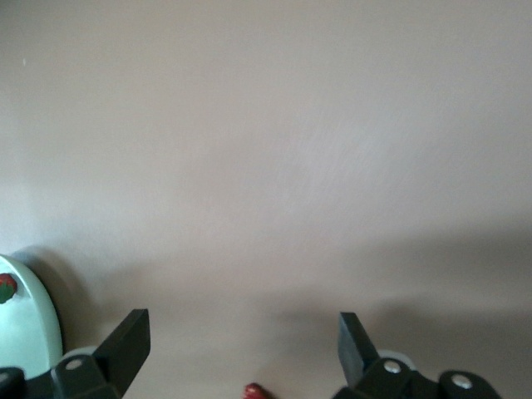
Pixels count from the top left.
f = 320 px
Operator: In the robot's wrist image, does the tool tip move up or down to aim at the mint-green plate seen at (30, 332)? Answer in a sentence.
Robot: For the fingers to point right at the mint-green plate, the wrist-cam view says move down.
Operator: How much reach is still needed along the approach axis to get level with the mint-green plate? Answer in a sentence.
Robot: Looking down the gripper's axis, the fingertips are behind the mint-green plate by 0.187 m.
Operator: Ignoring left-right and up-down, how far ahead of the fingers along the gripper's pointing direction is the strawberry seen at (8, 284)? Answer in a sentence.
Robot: The forward distance from the fingertips along the gripper's pointing direction to the strawberry seen at (8, 284) is 0.189 m.
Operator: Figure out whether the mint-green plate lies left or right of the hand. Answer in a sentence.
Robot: With respect to the fingers, the mint-green plate is located on the left.
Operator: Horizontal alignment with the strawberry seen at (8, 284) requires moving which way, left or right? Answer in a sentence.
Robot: Aligning the TCP with the strawberry seen at (8, 284) requires a shift to the left.
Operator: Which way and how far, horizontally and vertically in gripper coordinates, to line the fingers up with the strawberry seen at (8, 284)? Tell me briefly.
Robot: Shift 0.277 m left and 0.056 m down.
